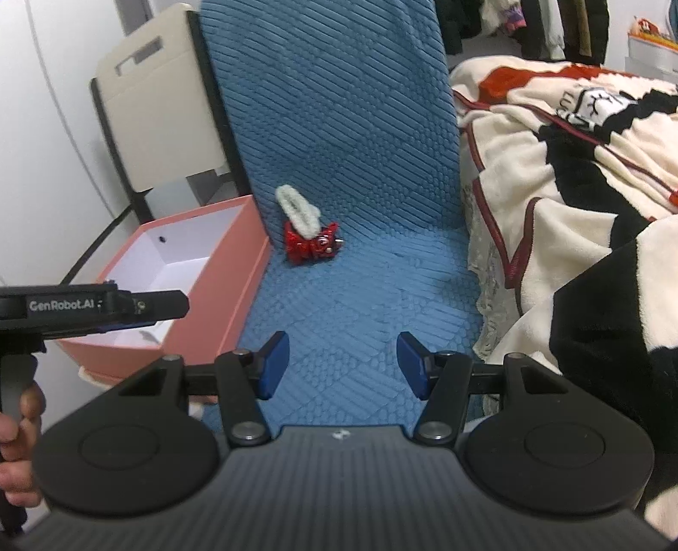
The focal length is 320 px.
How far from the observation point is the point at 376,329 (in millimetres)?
410

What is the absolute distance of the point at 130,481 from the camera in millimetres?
37

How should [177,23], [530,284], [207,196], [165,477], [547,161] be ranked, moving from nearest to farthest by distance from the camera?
1. [165,477]
2. [530,284]
3. [547,161]
4. [177,23]
5. [207,196]

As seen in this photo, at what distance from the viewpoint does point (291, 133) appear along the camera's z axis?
0.472 meters

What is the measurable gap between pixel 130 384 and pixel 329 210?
1.662 feet

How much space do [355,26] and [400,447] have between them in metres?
0.494

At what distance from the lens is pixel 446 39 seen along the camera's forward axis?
97.5 centimetres

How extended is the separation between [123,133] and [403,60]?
23.32 inches

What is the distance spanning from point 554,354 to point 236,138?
1.733 ft

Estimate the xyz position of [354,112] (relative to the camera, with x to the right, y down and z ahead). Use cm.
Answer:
(2.3, -24.8, 43.8)

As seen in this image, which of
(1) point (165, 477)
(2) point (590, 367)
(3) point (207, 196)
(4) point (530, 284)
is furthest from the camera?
(3) point (207, 196)

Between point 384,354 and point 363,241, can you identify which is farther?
point 363,241

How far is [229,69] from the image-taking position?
1.340 feet

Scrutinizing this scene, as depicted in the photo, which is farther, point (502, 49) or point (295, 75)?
point (502, 49)

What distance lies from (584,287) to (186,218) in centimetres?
65.3

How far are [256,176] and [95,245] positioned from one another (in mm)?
500

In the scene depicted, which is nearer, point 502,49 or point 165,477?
point 165,477

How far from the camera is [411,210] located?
52.3cm

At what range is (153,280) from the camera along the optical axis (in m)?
0.642

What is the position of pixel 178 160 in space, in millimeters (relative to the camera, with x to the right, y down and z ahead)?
(-324, -229, 551)

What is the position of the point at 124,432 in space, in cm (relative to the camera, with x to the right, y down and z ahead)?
(-4.4, 3.3, 4.8)

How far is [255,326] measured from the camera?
18.23 inches

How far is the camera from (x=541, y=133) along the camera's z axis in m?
0.310
